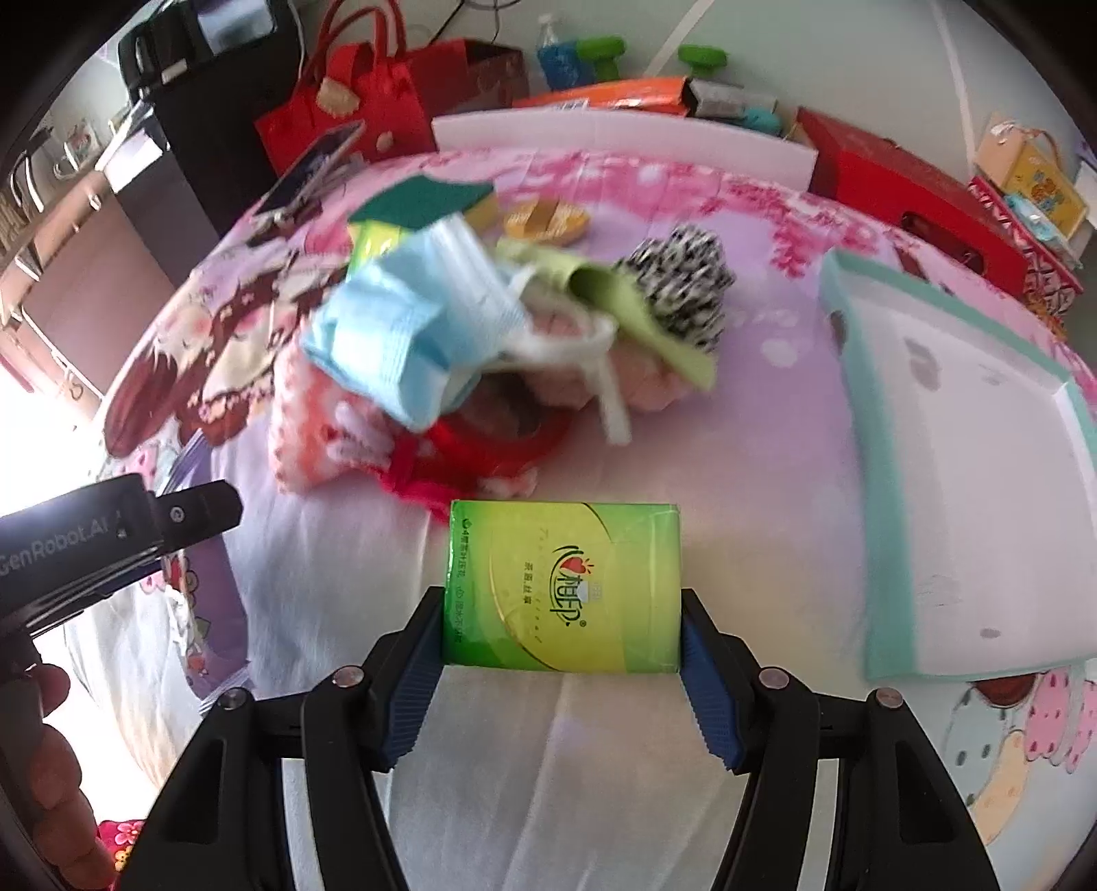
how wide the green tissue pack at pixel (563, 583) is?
61 millimeters or so.
